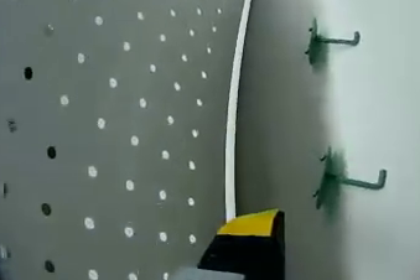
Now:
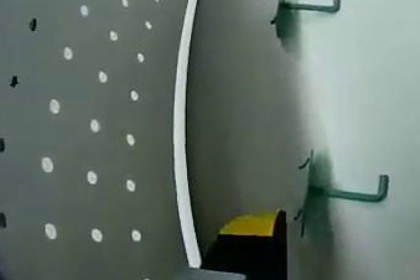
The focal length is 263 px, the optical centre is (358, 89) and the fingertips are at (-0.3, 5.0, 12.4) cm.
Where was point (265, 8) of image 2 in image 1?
[300, 40]
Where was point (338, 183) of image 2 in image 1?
[349, 173]
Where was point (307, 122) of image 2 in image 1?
[330, 127]
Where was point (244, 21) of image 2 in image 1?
[283, 52]
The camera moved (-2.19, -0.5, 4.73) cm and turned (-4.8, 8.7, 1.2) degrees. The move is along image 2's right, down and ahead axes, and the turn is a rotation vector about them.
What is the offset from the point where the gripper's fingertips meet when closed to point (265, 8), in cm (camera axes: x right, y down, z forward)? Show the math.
Same point in image 1: (300, 40)
Lens distortion: too large to triangulate
Depth ≈ 18.4 cm
Right of the camera ≈ -7.1 cm
Down from the camera ≈ -6.2 cm
Offset = (right, down, depth) - fingertips = (-7.1, -6.2, 18.4) - (-0.3, 5.0, 12.4) = (-6.8, -11.2, 6.0) cm
Would closing now pinch that exact spot? no
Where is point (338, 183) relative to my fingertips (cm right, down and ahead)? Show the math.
Same point in image 1: (349, 173)
Lens distortion: small
Corrected for the turn = (349, 173) rotated by (4.8, -8.7, -1.2) degrees = (311, 151)
Parallax in y = 151 - 183 = -32 px
Pixels from centre = 151 - 89 = 62 px
Depth = (focal length * move down - pixels from centre * move ahead) / parallax = (263 * (-0.5) - 62 * 4.73) / (-32) = (-131.5 - 293.26) / (-32) = -424.76 / (-32) = 13.3 cm
Right of the camera ≈ -1.1 cm
Down from the camera ≈ 5.0 cm
Offset = (right, down, depth) - fingertips = (-1.1, 5.0, 13.3) - (-0.3, 5.0, 12.4) = (-0.8, 0.0, 0.9) cm
Would closing now pinch that exact spot? maybe
